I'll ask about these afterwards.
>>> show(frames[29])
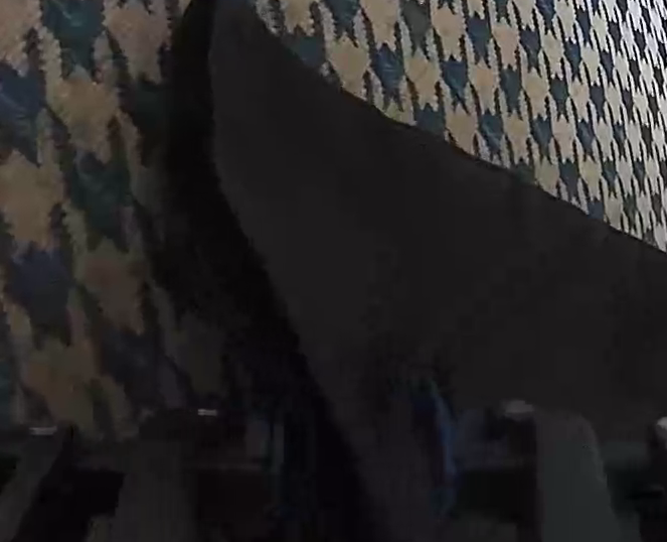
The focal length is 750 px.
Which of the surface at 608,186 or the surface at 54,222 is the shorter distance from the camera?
surface at 54,222
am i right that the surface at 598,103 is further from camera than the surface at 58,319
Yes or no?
yes
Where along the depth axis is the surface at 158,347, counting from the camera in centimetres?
14.5
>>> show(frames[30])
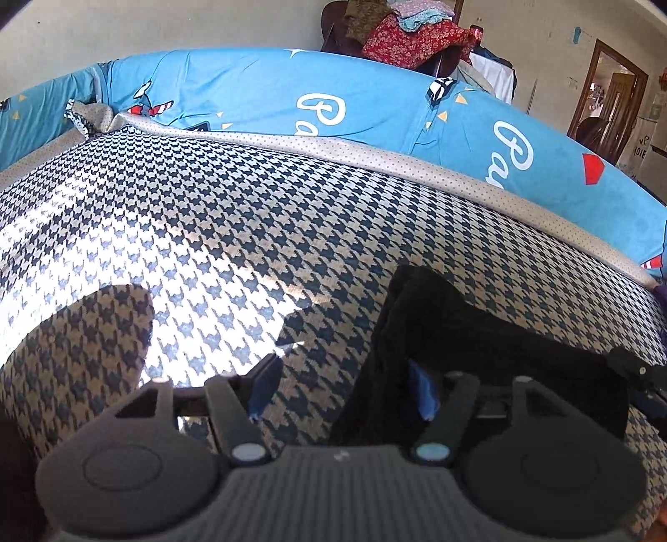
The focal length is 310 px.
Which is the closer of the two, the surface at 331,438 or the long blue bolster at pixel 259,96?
surface at 331,438
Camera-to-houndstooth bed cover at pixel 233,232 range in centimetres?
30.4
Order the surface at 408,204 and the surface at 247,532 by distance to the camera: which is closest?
surface at 247,532
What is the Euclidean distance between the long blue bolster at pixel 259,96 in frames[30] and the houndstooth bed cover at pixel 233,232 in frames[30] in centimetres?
30.3
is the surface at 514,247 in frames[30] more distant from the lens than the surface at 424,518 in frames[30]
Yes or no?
yes
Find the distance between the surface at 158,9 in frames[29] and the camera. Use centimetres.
15.0
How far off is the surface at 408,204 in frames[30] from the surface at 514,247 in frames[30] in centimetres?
15.5
